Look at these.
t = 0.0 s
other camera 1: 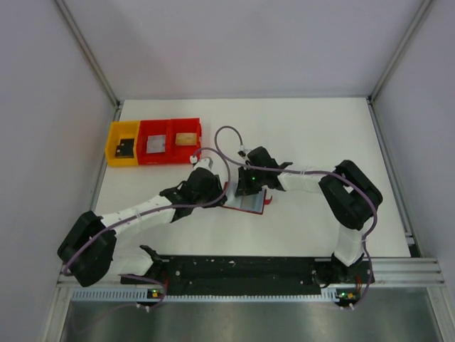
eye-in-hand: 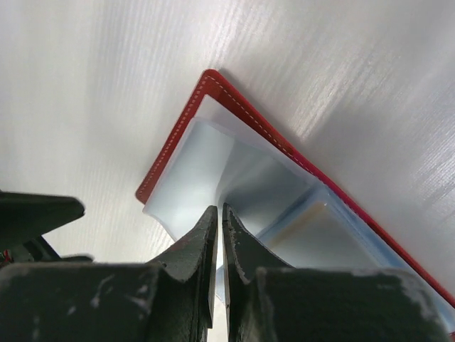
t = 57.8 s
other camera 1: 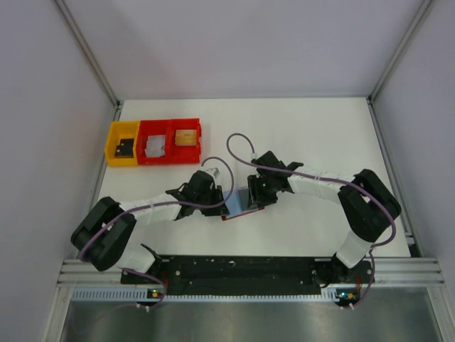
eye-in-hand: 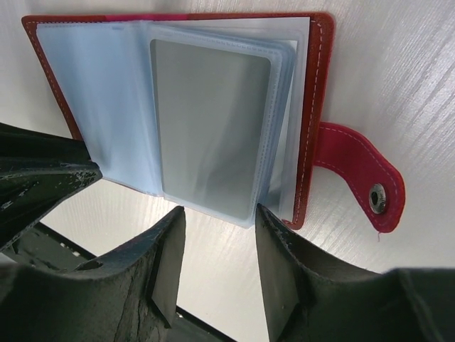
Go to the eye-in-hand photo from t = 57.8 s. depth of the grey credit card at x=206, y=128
~13.4 centimetres

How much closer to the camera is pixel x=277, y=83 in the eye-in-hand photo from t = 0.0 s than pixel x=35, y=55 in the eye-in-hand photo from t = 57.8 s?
4.3 centimetres

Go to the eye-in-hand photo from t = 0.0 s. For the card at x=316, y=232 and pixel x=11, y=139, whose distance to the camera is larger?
Pixel x=11, y=139

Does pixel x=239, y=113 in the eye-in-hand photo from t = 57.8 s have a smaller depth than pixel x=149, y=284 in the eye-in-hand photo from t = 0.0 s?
No

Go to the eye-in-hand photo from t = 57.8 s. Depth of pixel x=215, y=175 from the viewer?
~14.7 centimetres

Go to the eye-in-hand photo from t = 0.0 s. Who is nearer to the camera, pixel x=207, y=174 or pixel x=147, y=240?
Pixel x=207, y=174

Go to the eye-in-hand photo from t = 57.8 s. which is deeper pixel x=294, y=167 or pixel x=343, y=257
Pixel x=343, y=257

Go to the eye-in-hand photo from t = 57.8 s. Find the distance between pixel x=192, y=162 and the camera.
~14.8 centimetres

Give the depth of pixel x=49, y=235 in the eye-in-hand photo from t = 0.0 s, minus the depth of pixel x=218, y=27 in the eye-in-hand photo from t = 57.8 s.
19.2 centimetres

